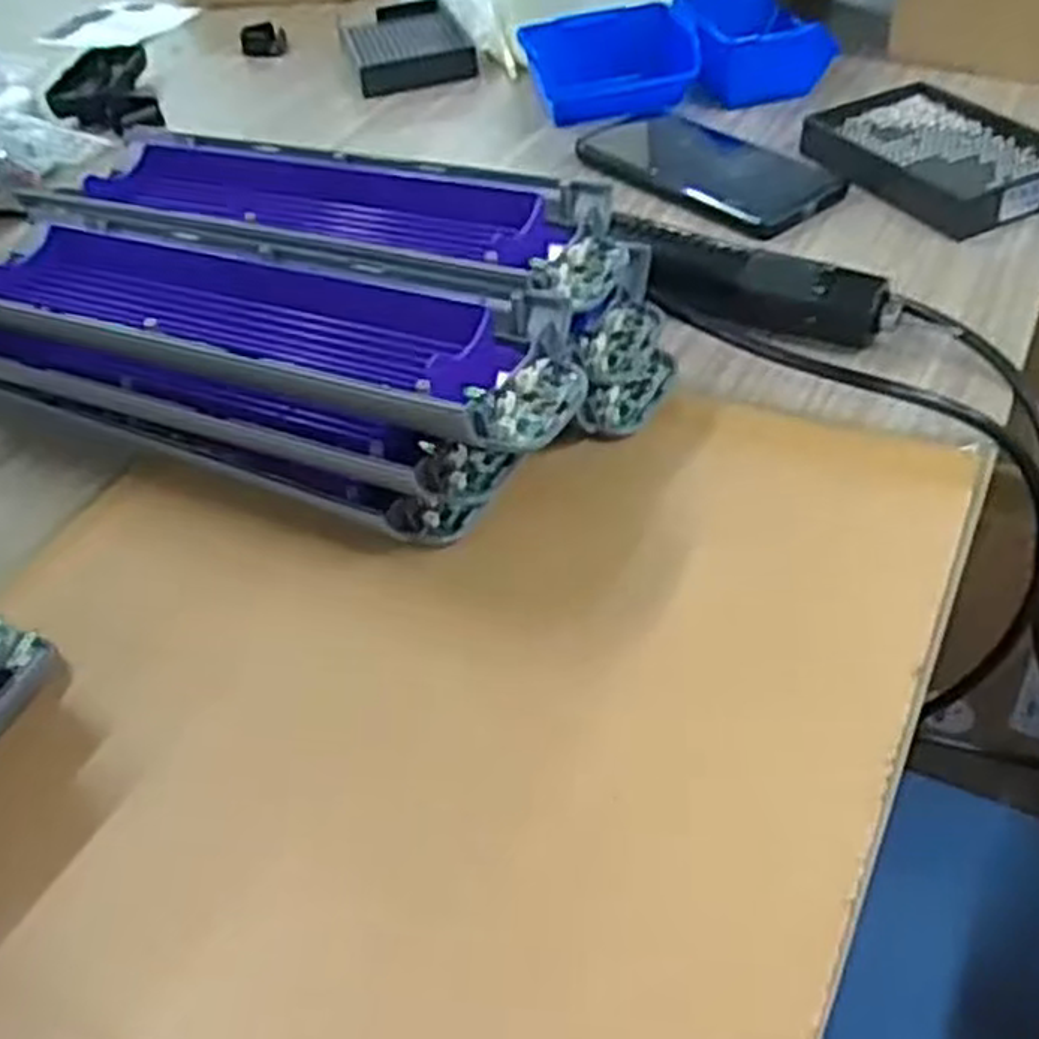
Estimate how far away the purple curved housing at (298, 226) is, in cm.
47.2
